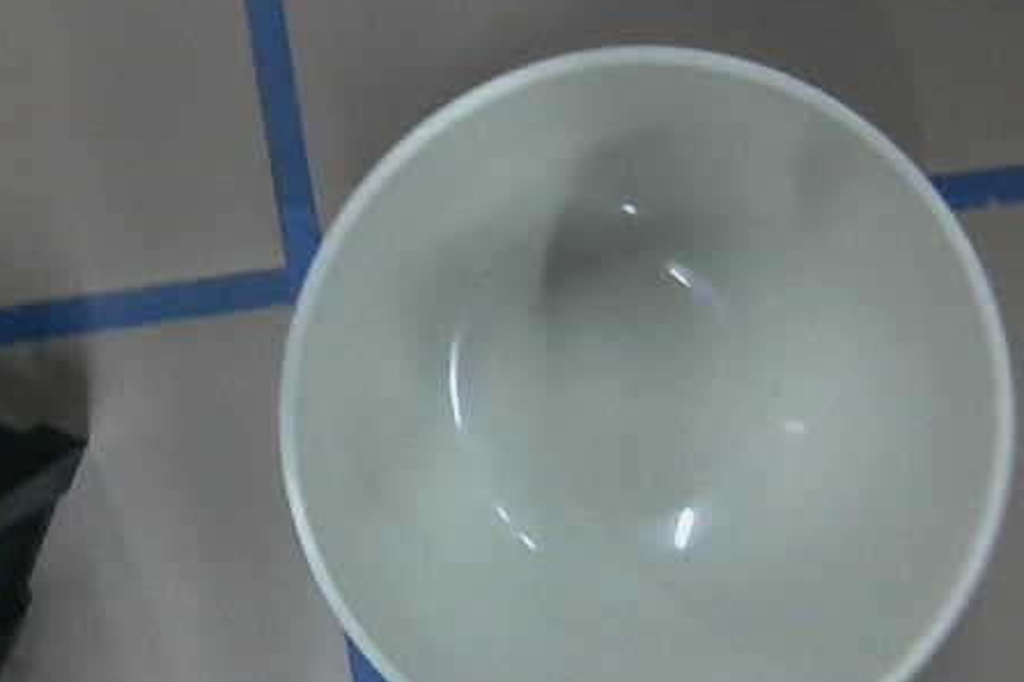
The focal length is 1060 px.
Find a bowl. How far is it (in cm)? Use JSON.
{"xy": [646, 375], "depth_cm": 28.7}
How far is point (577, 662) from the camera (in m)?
0.256
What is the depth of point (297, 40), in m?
0.273
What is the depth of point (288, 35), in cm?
27.3
